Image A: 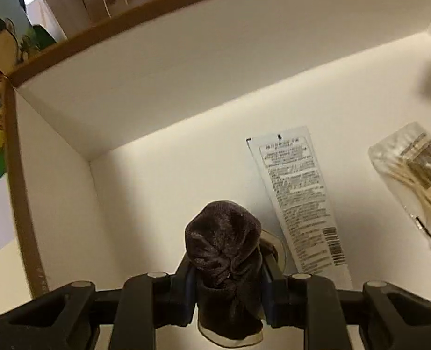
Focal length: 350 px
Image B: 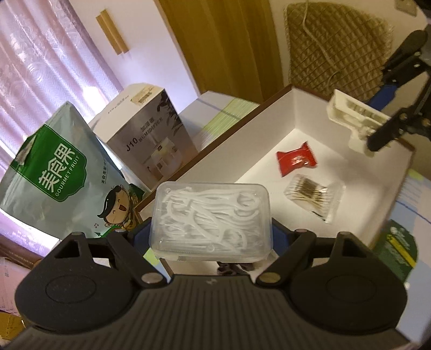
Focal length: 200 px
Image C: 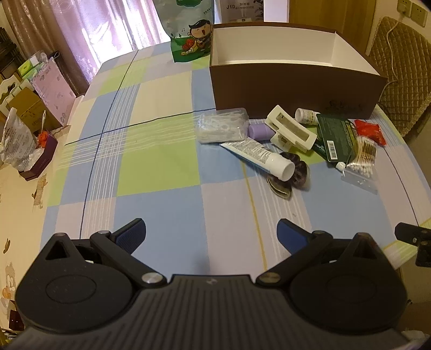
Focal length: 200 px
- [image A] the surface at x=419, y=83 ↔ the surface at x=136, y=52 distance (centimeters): 23.0
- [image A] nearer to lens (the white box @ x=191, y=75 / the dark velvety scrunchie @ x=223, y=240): dark velvety scrunchie
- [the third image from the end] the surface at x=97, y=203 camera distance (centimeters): 23.7
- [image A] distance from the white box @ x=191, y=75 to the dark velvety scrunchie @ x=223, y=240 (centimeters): 12.6
